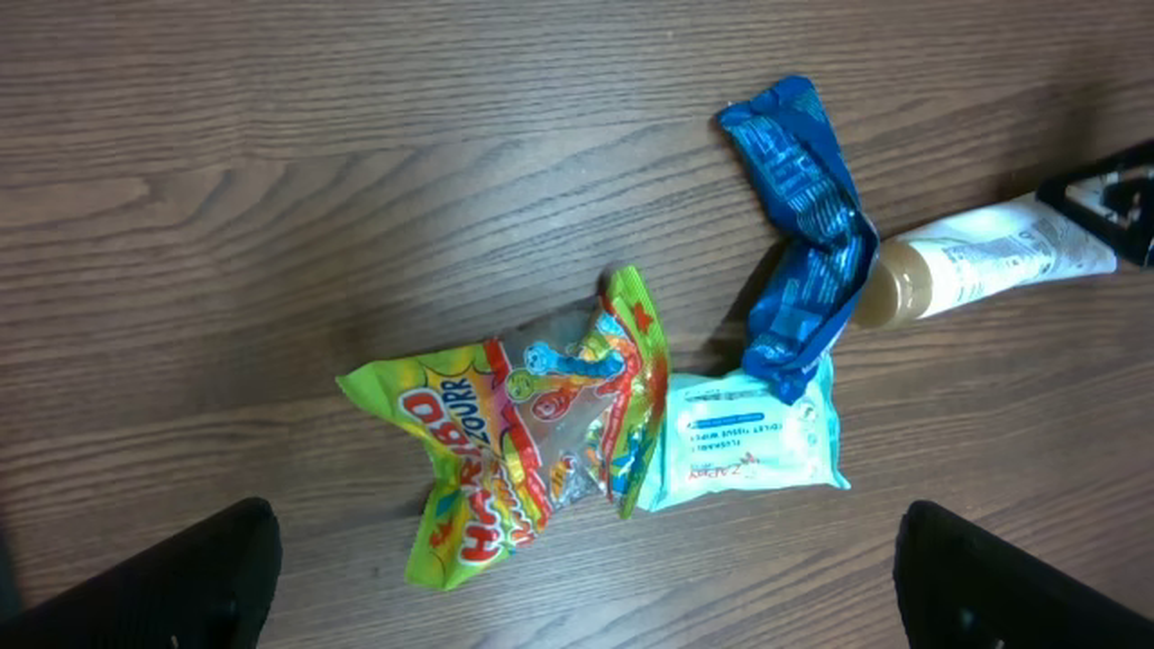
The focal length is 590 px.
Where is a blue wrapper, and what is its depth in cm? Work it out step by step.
Pixel: (779, 128)
Opposite edges: (788, 78), (817, 365)
Apparent size = √((817 - 788)² + (365 - 78)²) = 288 px
Physical size ≈ 16.3 cm
Depth = focal length · physical size / apparent size = 590 · 16.3 / 288 = 33.4 cm
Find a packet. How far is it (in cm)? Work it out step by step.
Pixel: (743, 442)
Opposite edges: (729, 376), (743, 489)
Apparent size = √((743 - 729)² + (489 - 376)²) = 114 px
Physical size ≈ 6.5 cm
Depth = focal length · physical size / apparent size = 590 · 6.5 / 114 = 33.6 cm
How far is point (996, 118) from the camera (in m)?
0.37
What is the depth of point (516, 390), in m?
0.29
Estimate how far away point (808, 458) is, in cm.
33.9
